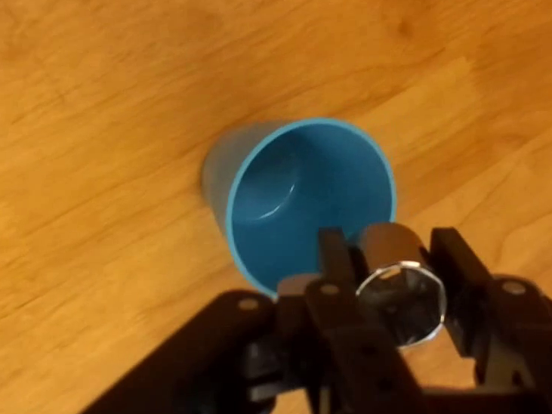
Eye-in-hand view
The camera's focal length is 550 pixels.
Which one is closer up, the point at (275, 72) or the point at (522, 155)?
the point at (275, 72)
Work out how far the point at (275, 72) is from the point at (522, 155). A rough figure will do.
181mm
depth check: the point at (272, 150) beyond the point at (472, 56)? (Y/N)
N
Next, the distance between the point at (466, 249) and the point at (472, 56). A rough figure will do.
214mm
